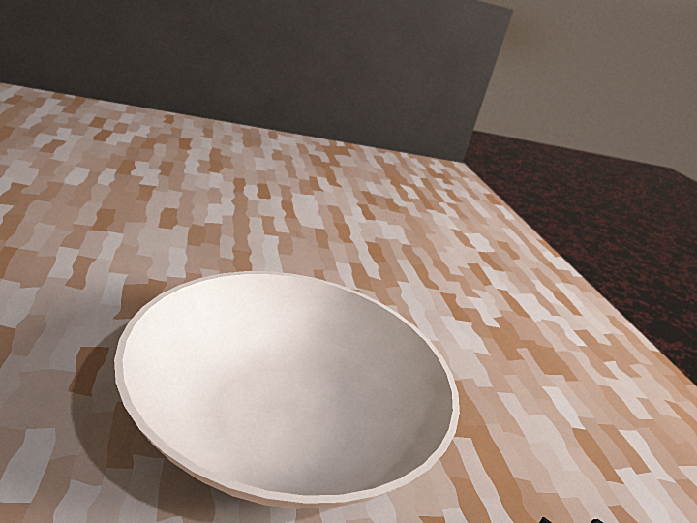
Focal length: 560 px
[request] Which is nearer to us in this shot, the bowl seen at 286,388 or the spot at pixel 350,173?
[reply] the bowl seen at 286,388
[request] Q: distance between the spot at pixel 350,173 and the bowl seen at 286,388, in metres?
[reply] Close to 0.364 metres.
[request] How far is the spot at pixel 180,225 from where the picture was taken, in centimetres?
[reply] Estimated at 41.1 centimetres.
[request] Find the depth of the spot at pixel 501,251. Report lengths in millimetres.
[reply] About 508 millimetres from the camera.
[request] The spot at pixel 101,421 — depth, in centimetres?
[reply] Somewhere near 23.8 centimetres.
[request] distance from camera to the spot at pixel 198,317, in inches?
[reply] About 11.1 inches.
